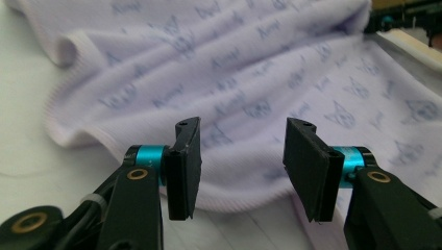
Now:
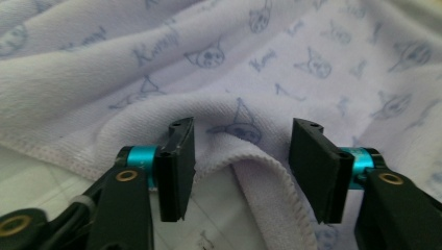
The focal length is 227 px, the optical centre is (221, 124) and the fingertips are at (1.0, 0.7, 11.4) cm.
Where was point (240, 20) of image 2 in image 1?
[283, 80]
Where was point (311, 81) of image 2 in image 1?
[339, 131]
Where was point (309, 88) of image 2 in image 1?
[337, 136]
